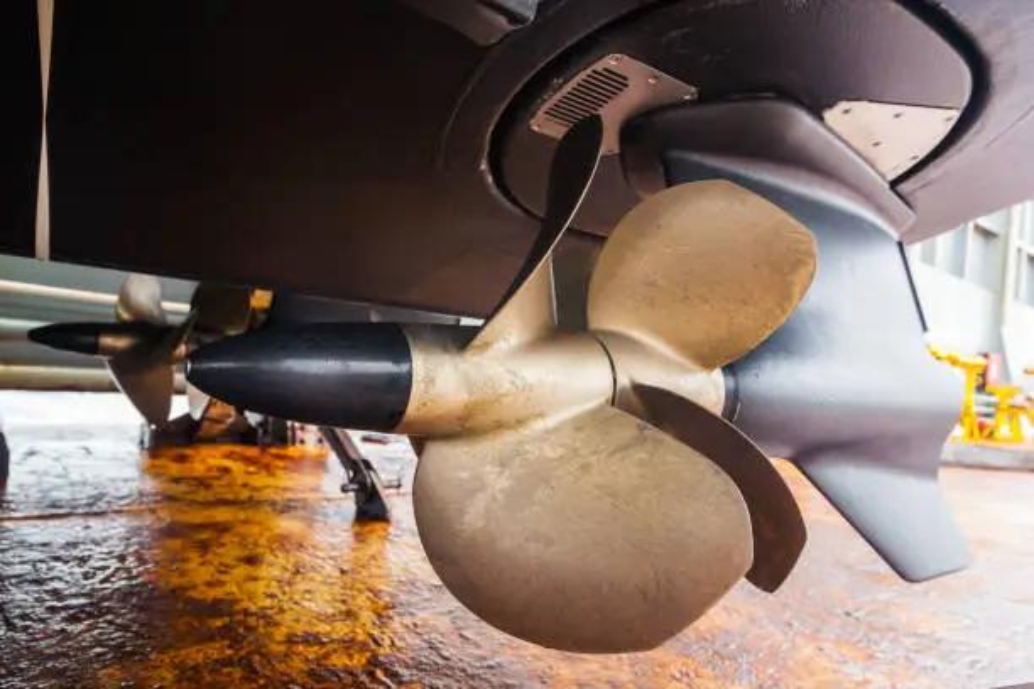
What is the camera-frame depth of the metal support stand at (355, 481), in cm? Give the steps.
Opposite edges: (339, 429), (376, 522)
True span across the view ~ 29.7 cm
Span in pixels = sqrt((376 - 339)**2 + (522 - 429)**2) = 100 px
Focal length ~ 690 px
Distance = focal length * true span / span in pixels = 690 * 29.7 / 100 = 204.9 cm
